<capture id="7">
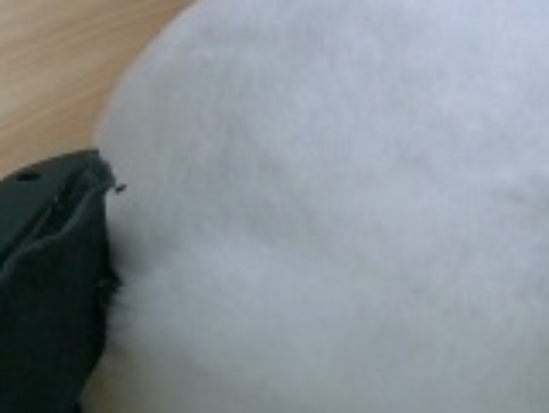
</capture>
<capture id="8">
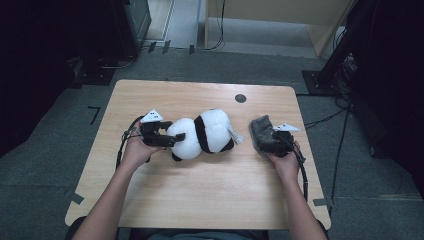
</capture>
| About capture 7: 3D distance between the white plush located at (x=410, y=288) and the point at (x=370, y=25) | 42 millimeters |
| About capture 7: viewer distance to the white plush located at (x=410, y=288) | 83 millimeters |
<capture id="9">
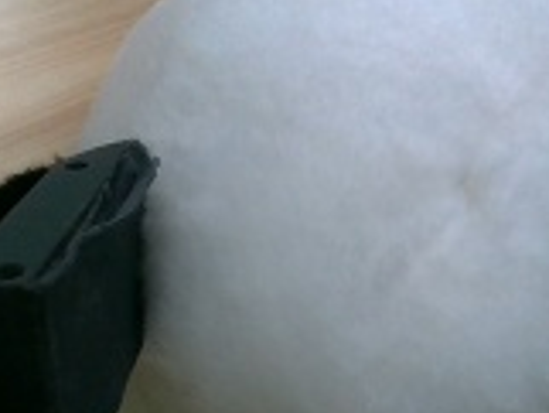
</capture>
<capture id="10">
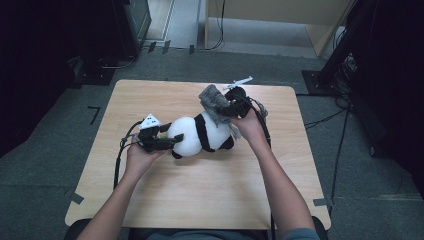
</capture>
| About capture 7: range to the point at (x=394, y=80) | 101 millimeters |
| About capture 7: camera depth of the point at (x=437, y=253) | 89 millimeters |
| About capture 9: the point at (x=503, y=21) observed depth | 115 millimeters |
